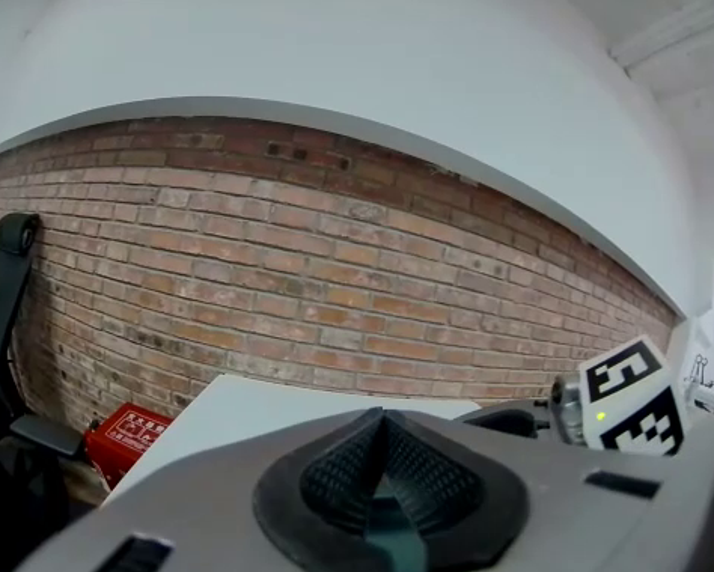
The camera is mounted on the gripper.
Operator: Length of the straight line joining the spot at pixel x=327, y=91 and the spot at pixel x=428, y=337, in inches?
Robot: 26.7 in
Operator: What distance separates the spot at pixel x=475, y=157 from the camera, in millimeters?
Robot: I'd estimate 462 mm.
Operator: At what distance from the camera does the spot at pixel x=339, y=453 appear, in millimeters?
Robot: 70 mm.
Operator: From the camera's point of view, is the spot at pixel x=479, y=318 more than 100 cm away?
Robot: No
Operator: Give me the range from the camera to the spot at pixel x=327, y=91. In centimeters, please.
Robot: The spot at pixel x=327, y=91 sits about 42.0 cm away.
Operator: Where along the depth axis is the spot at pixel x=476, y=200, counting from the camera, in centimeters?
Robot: I'd say 61.5 cm.
